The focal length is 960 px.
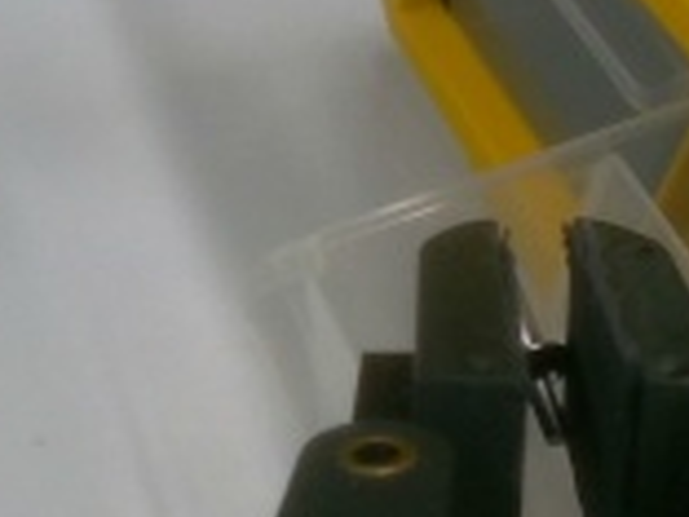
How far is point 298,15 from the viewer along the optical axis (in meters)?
0.350

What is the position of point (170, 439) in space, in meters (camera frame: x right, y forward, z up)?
(-0.045, 0.264, -0.048)

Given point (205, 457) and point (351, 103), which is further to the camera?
point (351, 103)

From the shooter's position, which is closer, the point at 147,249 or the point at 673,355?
the point at 673,355

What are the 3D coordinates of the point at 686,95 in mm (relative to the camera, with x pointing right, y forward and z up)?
(73, 198, 35)

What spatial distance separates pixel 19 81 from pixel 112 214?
0.065 meters

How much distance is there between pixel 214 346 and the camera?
0.279 metres

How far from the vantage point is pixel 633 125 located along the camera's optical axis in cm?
19.0

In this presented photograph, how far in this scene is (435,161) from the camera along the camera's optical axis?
31.7cm

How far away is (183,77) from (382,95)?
6.8cm

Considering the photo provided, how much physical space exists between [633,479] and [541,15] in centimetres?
21.5

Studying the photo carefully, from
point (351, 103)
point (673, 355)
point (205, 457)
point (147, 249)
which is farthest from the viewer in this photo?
point (351, 103)

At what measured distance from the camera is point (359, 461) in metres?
0.068

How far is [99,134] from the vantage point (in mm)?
318

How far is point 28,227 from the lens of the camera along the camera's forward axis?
29.8cm

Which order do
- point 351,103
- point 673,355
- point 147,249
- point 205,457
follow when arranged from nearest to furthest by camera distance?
point 673,355, point 205,457, point 147,249, point 351,103

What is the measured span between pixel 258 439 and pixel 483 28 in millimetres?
143

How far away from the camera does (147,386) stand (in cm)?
27.2

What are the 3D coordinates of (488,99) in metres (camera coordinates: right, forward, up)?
(0.046, 0.299, 0.050)

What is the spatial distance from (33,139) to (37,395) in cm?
9.0

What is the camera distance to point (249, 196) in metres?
0.307
